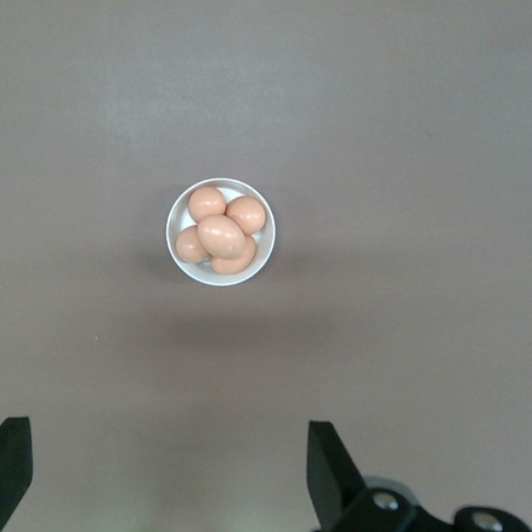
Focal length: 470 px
Input: find the forward offset of the bowl at 182,262 from the fingertips along the gripper's axis
I need it in cm. Round it.
Output: 37 centimetres.
Input: Is the closest approach of the TCP's axis to the bowl at 182,262 within 3 centimetres? Reply YES or NO.
Output: YES.
